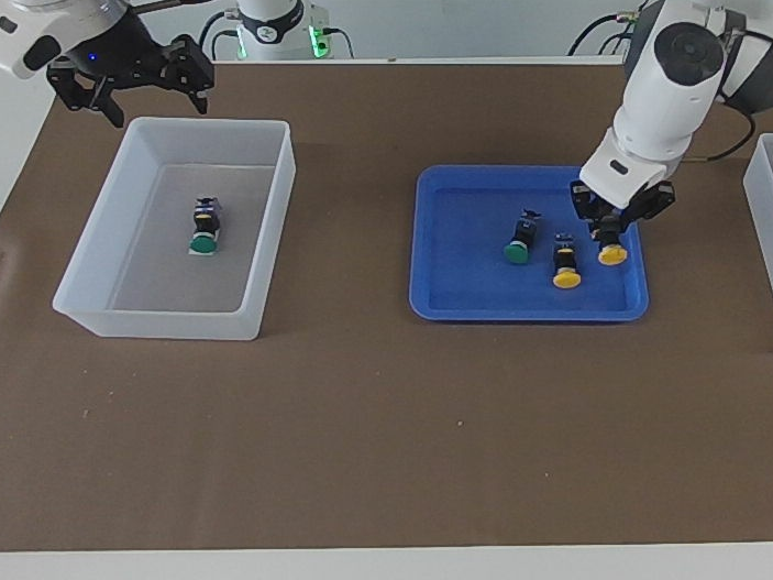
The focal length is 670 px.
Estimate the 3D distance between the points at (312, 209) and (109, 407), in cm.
37.6
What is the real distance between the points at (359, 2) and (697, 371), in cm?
141.1
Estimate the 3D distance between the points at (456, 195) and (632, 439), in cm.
44.2
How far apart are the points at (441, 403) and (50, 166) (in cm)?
74.5
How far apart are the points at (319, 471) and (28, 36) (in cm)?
56.8
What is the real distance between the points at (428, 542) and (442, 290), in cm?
32.4
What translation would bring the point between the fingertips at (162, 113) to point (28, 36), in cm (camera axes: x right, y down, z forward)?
-1.0, -3.9, -20.8
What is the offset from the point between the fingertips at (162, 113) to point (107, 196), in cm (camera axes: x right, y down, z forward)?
-16.9, 9.4, 19.1
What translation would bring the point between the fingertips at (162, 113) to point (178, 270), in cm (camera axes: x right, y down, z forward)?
-8.0, 20.1, 21.8
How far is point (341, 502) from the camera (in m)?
0.805
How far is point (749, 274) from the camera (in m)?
0.991
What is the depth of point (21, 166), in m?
1.083
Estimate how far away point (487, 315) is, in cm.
93.3
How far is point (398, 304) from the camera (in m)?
0.956
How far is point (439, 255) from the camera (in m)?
1.003
